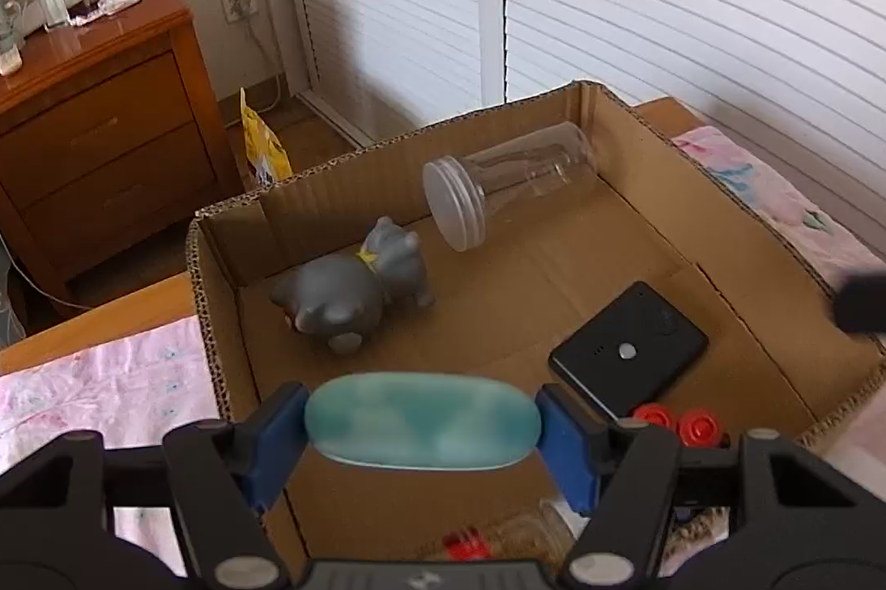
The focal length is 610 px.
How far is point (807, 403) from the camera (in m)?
0.25
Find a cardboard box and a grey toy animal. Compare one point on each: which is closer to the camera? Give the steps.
Cardboard box: pixel (658, 222), depth ≈ 33.8 cm
Grey toy animal: pixel (334, 298), depth ≈ 27.4 cm
Comparison: 27.4 < 33.8
Answer: grey toy animal
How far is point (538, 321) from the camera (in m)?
0.31
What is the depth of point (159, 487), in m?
0.09
